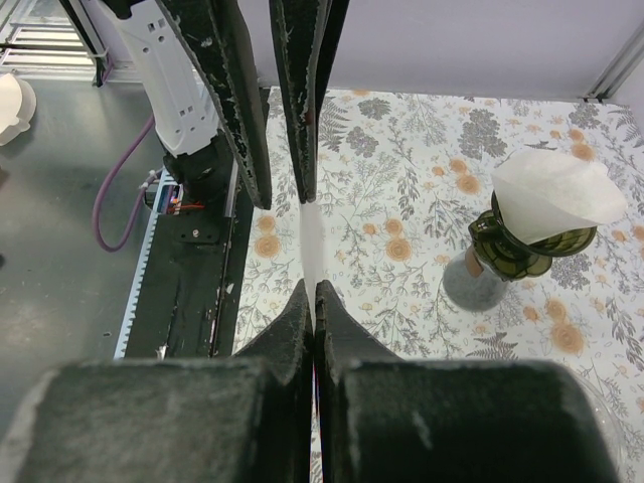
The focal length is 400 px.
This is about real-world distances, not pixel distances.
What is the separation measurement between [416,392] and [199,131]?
1.682 feet

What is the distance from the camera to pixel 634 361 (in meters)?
0.537

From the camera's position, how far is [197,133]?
1.619 ft

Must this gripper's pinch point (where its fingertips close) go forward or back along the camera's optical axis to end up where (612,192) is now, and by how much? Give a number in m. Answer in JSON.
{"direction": "forward", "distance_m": 0.230}

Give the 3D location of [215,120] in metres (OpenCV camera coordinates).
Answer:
(-0.135, -0.158, 0.507)

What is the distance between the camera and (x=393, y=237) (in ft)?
2.036

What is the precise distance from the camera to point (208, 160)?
542mm

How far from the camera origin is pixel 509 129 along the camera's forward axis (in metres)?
0.736

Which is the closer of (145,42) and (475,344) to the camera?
(145,42)

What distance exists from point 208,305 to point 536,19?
0.748 meters

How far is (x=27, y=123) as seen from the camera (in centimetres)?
70.5

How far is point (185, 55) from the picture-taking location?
405 mm

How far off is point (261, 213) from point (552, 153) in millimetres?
411

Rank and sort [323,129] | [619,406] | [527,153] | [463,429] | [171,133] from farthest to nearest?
[323,129] > [619,406] > [171,133] > [527,153] > [463,429]

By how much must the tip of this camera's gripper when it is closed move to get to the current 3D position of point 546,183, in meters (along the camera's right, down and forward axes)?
(0.228, -0.077, 0.240)

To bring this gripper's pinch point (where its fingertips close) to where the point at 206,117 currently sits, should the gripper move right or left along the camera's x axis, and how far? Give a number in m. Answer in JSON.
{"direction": "left", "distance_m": 0.138}

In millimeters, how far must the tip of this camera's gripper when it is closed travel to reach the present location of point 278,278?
440

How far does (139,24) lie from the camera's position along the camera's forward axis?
34.9 centimetres

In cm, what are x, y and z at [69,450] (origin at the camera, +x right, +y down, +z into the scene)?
(-1.9, 1.6, 3.0)

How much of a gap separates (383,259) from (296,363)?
53.7 centimetres

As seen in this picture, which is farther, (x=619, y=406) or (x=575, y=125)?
(x=575, y=125)

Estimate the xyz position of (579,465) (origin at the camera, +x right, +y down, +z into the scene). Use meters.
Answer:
(0.019, 0.016, 0.029)

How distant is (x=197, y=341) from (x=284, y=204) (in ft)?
0.819

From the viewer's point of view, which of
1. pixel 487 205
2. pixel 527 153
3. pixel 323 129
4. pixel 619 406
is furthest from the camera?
pixel 323 129

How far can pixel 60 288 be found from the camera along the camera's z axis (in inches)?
22.26

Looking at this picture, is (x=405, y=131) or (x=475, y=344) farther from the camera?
(x=405, y=131)

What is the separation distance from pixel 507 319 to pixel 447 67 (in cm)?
52.2
